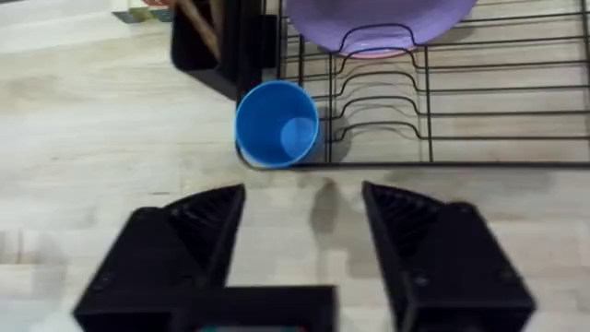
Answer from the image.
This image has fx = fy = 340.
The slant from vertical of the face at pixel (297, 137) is 85°.
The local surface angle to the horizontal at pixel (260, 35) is 74°.
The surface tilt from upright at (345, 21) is 19°.
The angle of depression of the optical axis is 76°.
